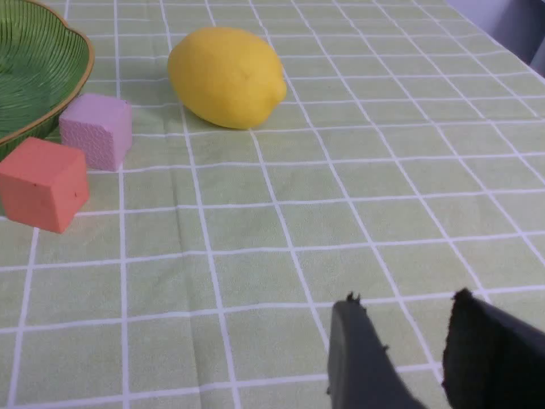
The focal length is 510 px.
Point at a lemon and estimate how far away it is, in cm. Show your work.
Position in the image: (224, 64)
Edges: (183, 39), (271, 112)
Apparent size = √((271 − 183)² + (112 − 39)²) = 114 px
True size ≈ 8.3 cm
Distance from the camera = focal length × true size ÷ apparent size = 510 × 8.3 ÷ 114 = 37.1 cm
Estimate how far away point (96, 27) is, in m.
0.501
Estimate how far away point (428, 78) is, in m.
0.475
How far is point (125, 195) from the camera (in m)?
0.328
